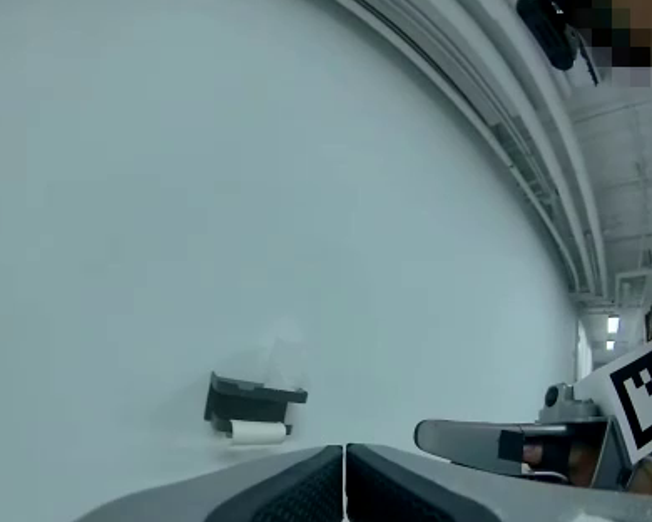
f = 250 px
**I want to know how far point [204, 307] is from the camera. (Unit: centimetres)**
46.5 centimetres

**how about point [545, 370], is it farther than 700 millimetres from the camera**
yep

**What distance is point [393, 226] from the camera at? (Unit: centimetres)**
80.0 centimetres

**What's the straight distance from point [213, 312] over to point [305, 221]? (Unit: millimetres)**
302 millimetres

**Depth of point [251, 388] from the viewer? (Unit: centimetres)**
38.3 centimetres

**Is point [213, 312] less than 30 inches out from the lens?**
yep

